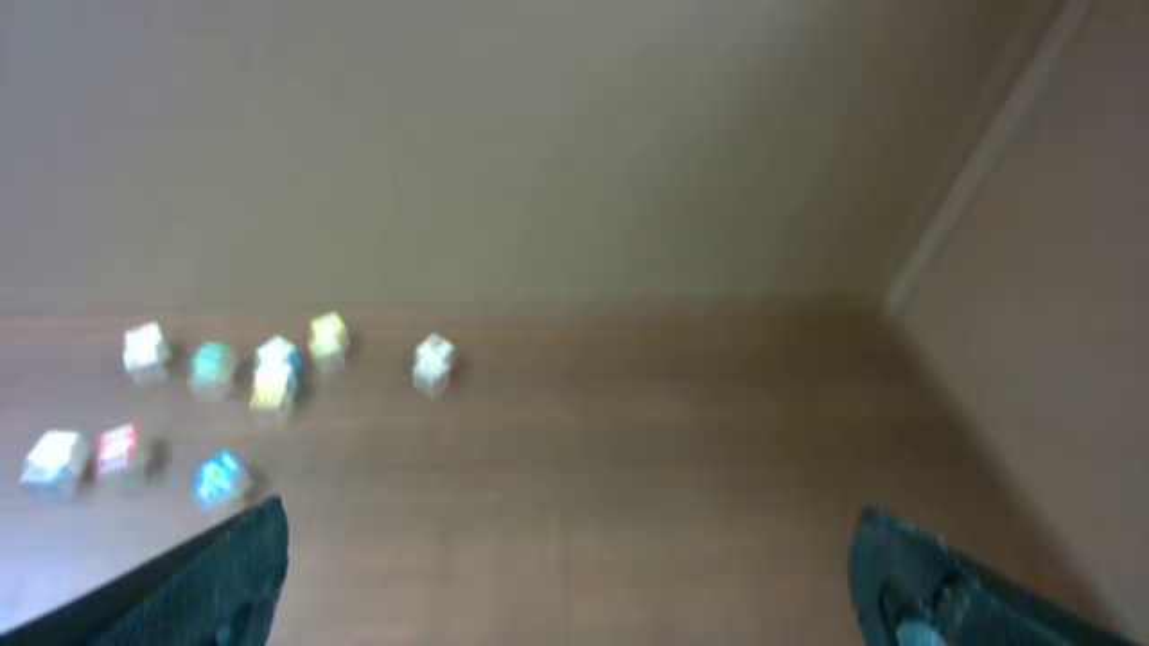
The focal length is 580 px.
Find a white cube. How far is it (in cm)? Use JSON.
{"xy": [58, 458], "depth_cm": 51.0}
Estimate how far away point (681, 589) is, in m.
0.501
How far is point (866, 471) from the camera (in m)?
0.602
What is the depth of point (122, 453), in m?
0.518
